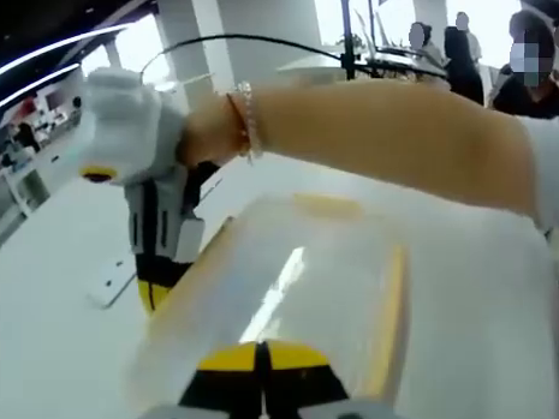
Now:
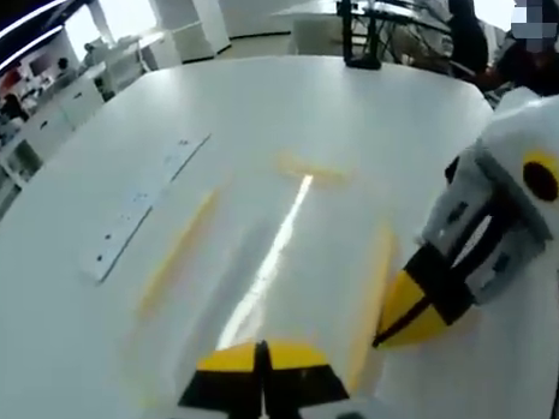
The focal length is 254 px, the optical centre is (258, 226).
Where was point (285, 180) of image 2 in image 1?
[298, 214]
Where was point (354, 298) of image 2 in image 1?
[370, 317]
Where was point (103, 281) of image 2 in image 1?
[111, 305]
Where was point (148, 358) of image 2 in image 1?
[153, 380]
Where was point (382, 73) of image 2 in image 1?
hidden
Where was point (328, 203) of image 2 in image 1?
[340, 232]
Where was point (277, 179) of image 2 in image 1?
[289, 213]
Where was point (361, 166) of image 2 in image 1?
[369, 199]
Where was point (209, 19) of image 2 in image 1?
[219, 71]
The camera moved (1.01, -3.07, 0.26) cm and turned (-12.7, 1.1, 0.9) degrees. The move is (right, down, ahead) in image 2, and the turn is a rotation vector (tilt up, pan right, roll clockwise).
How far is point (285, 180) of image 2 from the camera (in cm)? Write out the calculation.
Match in image 1: (298, 214)
Lens distortion: small
Corrected for the turn = (298, 214) rotated by (12.7, -1.1, -0.9) degrees = (294, 156)
Parallax in y = 156 − 180 = -24 px
Pixels from centre = 156 − 226 = -70 px
Depth = (focal length × move down − pixels from centre × move ahead) ÷ parallax = (254 × (-3.07) − (-70) × 0.26) ÷ (-24) = (-779.78 − (-18.2)) ÷ (-24) = -761.58 ÷ (-24) = 31.7 cm
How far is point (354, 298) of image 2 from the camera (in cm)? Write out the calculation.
Match in image 1: (370, 317)
Lens distortion: too large to triangulate
Depth by eye ≈ 20.8 cm
